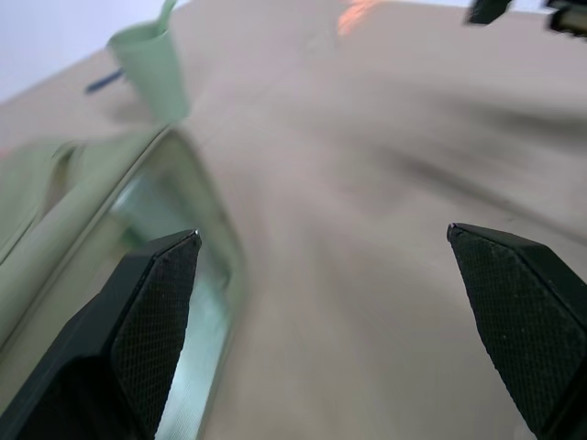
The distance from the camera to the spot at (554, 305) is 2.5 inches.
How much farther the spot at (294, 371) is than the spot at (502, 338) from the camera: 6.4 inches.
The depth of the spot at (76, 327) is 2.4 inches.
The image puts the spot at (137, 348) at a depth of 2.5 inches.
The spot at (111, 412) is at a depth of 2.4 inches.
